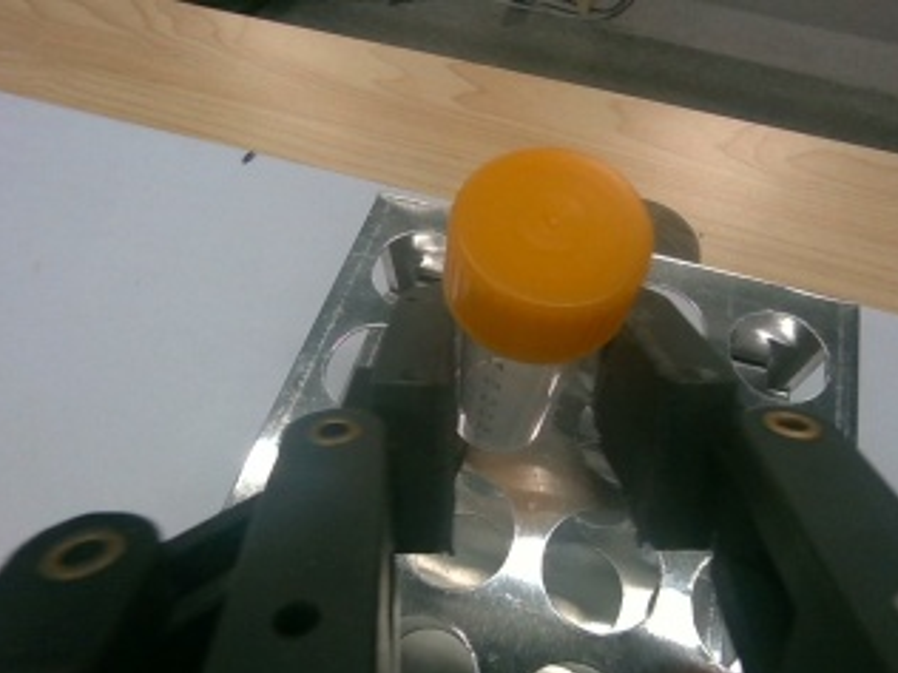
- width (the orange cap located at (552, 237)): 2 cm
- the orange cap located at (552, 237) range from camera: 6 cm
